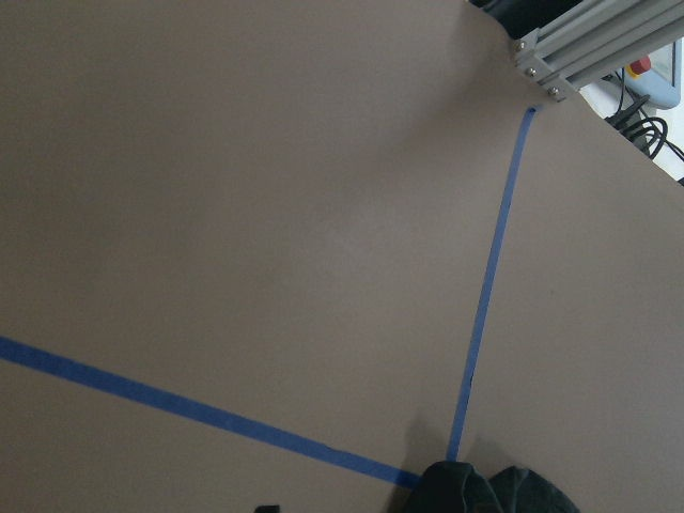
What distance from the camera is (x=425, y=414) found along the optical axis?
34.9cm

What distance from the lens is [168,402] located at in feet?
0.896

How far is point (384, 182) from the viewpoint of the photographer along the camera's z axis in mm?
367

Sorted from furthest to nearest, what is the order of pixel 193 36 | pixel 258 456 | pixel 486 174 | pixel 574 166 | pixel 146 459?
pixel 574 166, pixel 486 174, pixel 193 36, pixel 258 456, pixel 146 459

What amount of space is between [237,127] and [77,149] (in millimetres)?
94

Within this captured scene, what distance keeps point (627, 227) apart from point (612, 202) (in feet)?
0.102

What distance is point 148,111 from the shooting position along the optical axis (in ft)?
0.962

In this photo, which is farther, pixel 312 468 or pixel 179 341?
pixel 312 468

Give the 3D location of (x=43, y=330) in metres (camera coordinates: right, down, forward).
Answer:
(-0.151, 0.036, 0.251)

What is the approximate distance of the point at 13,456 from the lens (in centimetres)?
23.7

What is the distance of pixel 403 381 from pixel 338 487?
81mm

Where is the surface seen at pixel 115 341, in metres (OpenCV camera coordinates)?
(-0.121, 0.044, 0.266)

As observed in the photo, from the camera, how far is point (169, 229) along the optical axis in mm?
288

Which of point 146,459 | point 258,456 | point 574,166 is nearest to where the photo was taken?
point 146,459

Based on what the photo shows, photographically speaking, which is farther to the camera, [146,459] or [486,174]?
[486,174]

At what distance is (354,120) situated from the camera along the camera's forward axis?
0.364m

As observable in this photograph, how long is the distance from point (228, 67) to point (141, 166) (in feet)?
0.293

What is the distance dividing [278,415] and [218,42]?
240mm

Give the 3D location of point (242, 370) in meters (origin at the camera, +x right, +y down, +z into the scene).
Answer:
(-0.060, 0.066, 0.295)

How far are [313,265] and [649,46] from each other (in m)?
0.336

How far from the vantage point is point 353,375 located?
32.6cm

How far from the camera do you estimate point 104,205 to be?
0.897ft

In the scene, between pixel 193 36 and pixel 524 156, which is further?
pixel 524 156
